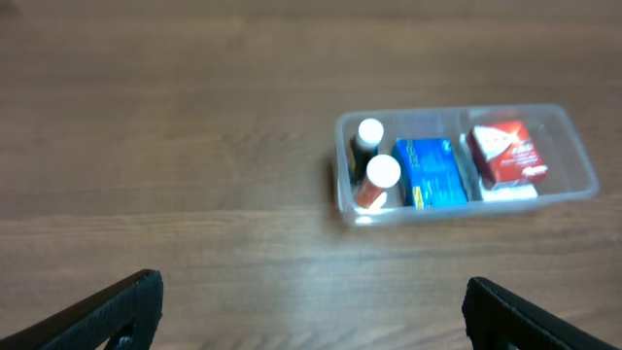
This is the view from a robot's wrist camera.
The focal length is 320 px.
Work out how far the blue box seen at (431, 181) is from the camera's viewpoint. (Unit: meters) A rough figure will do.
0.43 meters
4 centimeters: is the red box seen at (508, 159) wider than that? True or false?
True
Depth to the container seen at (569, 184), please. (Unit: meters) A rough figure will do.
0.41 meters
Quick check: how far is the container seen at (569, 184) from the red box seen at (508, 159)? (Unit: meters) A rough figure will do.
0.08 meters
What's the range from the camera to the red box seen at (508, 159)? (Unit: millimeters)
418 millimeters
